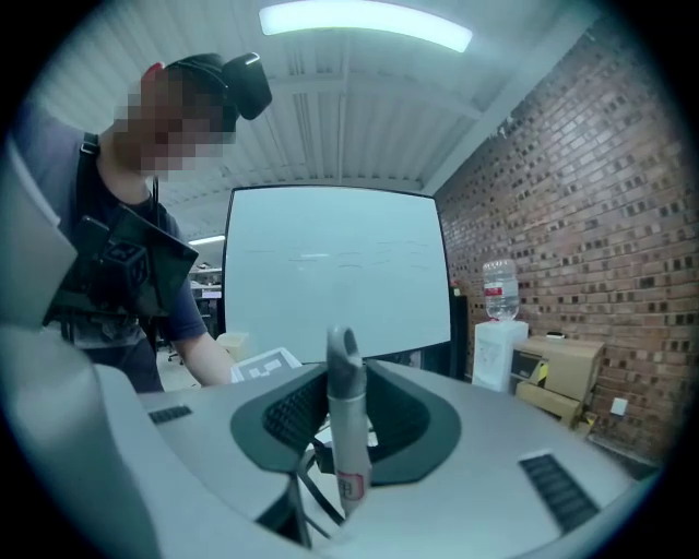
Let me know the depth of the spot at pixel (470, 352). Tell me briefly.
The camera is 146.9 centimetres from the spot at pixel (470, 352).
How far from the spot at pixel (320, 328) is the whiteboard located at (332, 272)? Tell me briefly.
Roughly 26.1 centimetres in a straight line.
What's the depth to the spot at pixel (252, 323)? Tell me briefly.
It's roughly 67.0 centimetres from the lens.
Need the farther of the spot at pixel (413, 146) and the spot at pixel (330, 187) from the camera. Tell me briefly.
That would be the spot at pixel (413, 146).
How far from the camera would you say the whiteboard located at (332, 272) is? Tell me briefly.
76.1 centimetres or so.
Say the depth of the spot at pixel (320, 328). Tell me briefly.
71.8 centimetres from the camera.
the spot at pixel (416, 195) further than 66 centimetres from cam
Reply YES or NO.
YES
